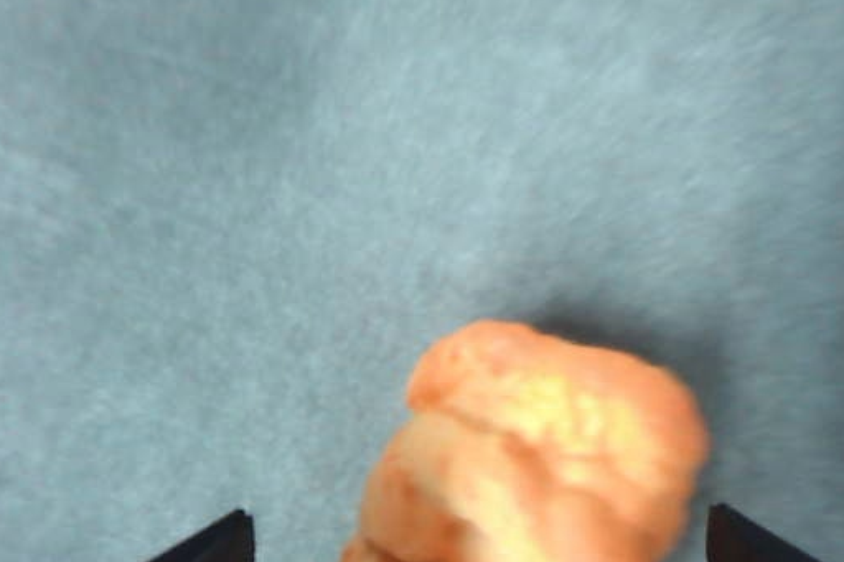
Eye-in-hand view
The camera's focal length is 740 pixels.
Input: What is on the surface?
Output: A golden-orange, bread-like object
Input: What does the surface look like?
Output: It is a plain, blue-grey surface that looks like soft fabric.
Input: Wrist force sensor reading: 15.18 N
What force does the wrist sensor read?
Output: The wrist force sensor reads 15.18 N.
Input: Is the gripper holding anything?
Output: No, its jaws are open and do not appear to be touching anything.
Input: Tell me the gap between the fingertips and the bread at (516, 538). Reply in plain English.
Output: Close to 7mm.
